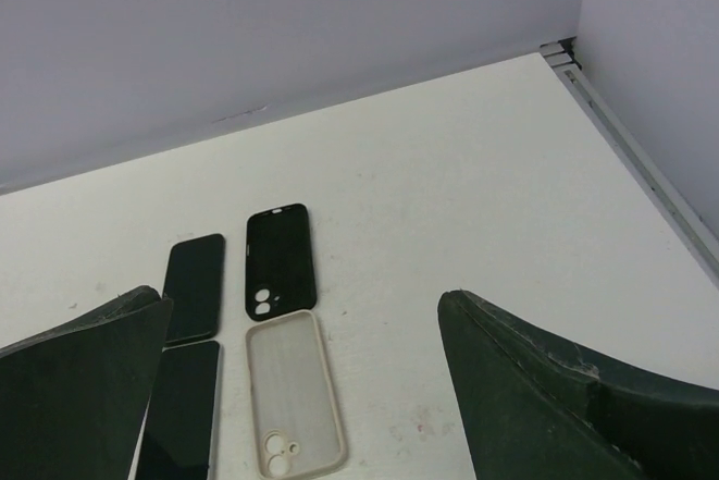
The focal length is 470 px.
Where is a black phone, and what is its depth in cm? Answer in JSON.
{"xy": [193, 282], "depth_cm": 54.2}
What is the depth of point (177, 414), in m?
0.438
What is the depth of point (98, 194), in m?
0.729
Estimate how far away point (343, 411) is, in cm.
40.3
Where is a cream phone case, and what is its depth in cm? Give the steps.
Pixel: (301, 451)
Opposite edges: (252, 407), (332, 389)
Size in pixels = sqrt((332 - 252)^2 + (407 - 389)^2) = 82 px
Physical size ≈ 7.5 cm
Depth = focal length * physical size / size in pixels = 470 * 7.5 / 82 = 43.0 cm
